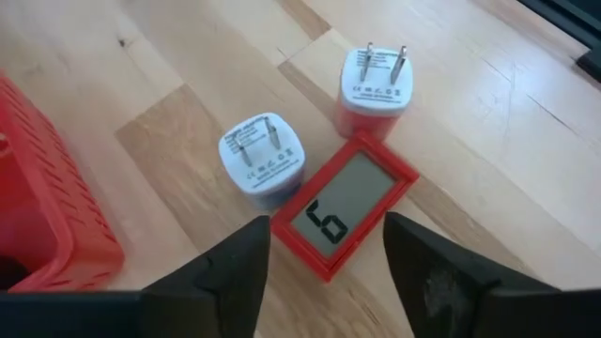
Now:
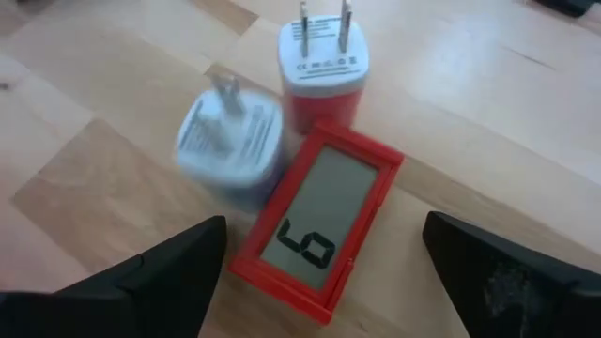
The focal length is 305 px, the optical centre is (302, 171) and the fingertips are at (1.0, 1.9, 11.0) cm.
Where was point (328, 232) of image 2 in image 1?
[345, 218]
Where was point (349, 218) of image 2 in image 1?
[364, 211]
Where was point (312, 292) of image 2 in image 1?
[322, 258]
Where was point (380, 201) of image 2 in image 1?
[391, 205]
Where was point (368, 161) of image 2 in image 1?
[390, 172]
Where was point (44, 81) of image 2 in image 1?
[152, 44]
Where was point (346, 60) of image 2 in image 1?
[393, 91]
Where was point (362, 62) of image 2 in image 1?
[405, 95]
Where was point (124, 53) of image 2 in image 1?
[216, 35]
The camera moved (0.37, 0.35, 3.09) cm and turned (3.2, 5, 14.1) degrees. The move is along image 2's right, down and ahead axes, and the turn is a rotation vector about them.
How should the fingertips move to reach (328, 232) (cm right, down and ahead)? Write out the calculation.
Same point in image 1: (345, 218)
Lens distortion: small
Without the rotation = (345, 218) rotated by (-3.2, -5, -14.1) degrees = (331, 226)
Parallax in y = 226 - 232 = -6 px, too small to triangulate
Depth ~ 9.8 cm
Right of the camera = (x - centre x) * depth / focal length = (328 - 302) * 9.8 / 305 = 0.8 cm
Down from the camera = (y - centre y) * depth / focal length = (232 - 171) * 9.8 / 305 = 2.0 cm
Offset = (right, down, depth) - fingertips = (0.8, 2.0, 9.8) - (1.0, 1.9, 11.0) = (-0.2, 0.1, -1.2) cm
Is that point where the fingertips would close? yes
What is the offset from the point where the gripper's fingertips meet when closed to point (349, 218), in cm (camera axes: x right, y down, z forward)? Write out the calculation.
Same point in image 1: (364, 211)
Lens distortion: small
Without the rotation = (364, 211) rotated by (-3.2, -5, -14.1) degrees = (347, 215)
Parallax in y = 215 - 218 = -3 px, too small to triangulate
Depth ~ 10.0 cm
Right of the camera = (x - centre x) * depth / focal length = (349 - 302) * 10.0 / 305 = 1.5 cm
Down from the camera = (y - centre y) * depth / focal length = (218 - 171) * 10.0 / 305 = 1.5 cm
Offset = (right, down, depth) - fingertips = (1.5, 1.5, 10.0) - (1.0, 1.9, 11.0) = (0.5, -0.4, -1.0) cm
Is that point where the fingertips would close? yes
